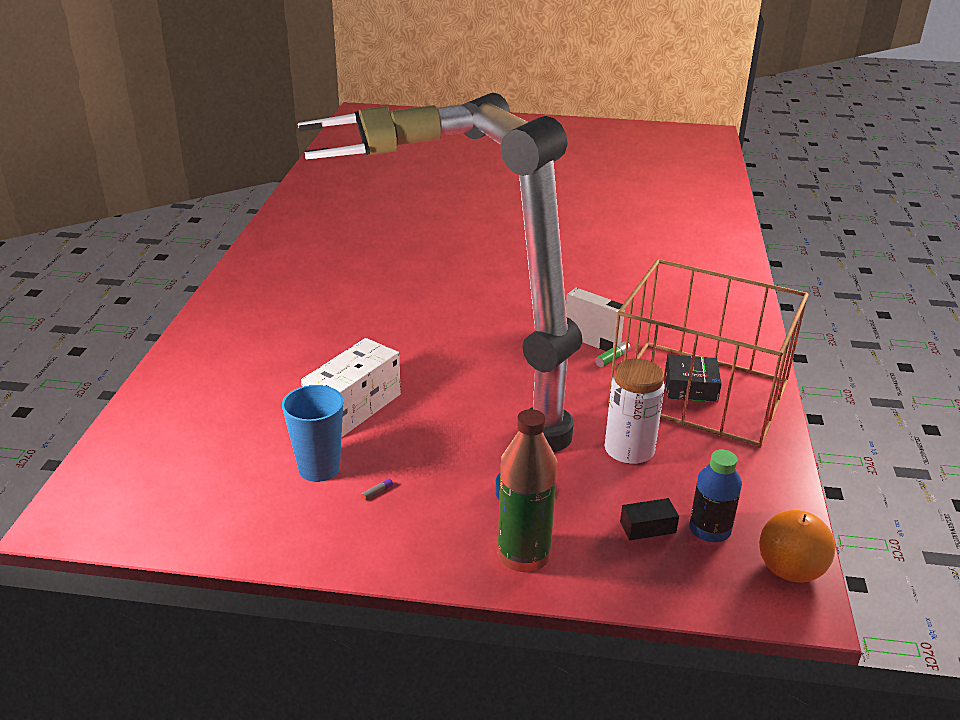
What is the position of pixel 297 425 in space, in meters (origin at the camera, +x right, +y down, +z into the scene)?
(-0.227, 0.081, 1.195)

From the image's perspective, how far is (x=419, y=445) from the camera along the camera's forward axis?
1.321 meters

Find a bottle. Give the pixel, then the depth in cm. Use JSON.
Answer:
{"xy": [716, 498], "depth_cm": 113.5}

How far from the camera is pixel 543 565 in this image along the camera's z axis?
113.4 cm

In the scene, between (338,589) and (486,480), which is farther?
(486,480)

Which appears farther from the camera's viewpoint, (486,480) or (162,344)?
(162,344)

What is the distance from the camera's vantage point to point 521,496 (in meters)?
1.063

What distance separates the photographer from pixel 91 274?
3.070 metres

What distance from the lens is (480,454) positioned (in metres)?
1.307

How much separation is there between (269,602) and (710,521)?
61.3 centimetres

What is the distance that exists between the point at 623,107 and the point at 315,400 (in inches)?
57.34

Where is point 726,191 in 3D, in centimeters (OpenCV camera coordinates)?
(52.7, -36.1, 205.5)

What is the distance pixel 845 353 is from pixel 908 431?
364 mm

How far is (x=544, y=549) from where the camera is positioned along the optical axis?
3.670 ft

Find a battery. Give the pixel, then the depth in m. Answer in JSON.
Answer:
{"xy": [377, 489], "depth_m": 1.232}

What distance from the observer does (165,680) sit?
0.774 m

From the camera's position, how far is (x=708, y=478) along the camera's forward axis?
113.7 centimetres

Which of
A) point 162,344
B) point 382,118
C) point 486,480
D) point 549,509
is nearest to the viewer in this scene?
point 549,509

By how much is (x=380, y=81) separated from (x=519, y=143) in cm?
145.9
